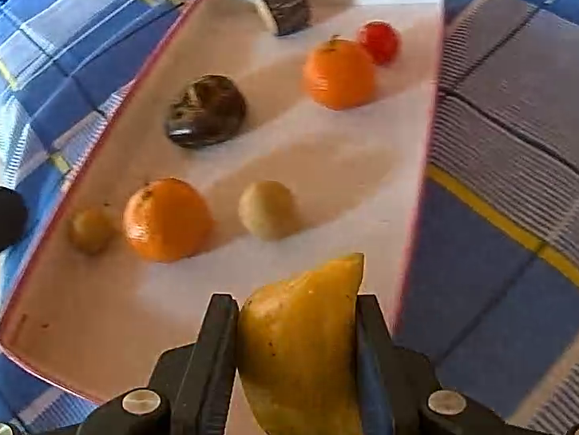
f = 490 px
**If the gripper picked up the pink-rimmed tray at <87, 324>, would it bring it closer to the camera or farther from the camera to place it at the yellow fruit wedge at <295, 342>?**
closer

**Is the dark round fruit at <207, 114> less wide than 3 in? Answer yes or no.**
Yes

**To reach the dark round fruit at <207, 114>, does the pink-rimmed tray at <87, 324> need to go left or right, judging by the image?**
right

**In the photo, does the pink-rimmed tray at <87, 324> lie right or left of the yellow fruit wedge?**
left

**Measured from the camera, is the yellow fruit wedge farther or closer than the pale yellow fruit at <269, 212>?**
closer

**Compared with the dark round fruit at <207, 114>, is the yellow fruit wedge closer to the camera or farther from it?**
closer

